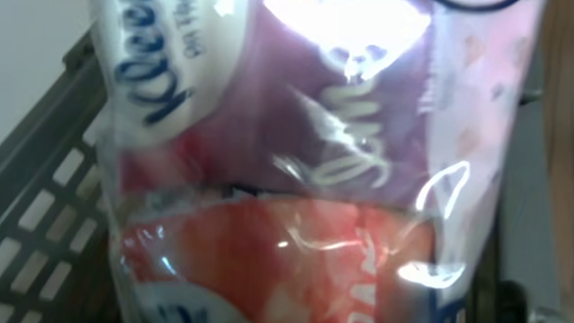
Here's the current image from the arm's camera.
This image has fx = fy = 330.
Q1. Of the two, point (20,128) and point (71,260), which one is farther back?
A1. point (71,260)

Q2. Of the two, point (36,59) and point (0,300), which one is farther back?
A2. point (36,59)

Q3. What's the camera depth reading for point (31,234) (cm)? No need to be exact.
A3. 22 centimetres

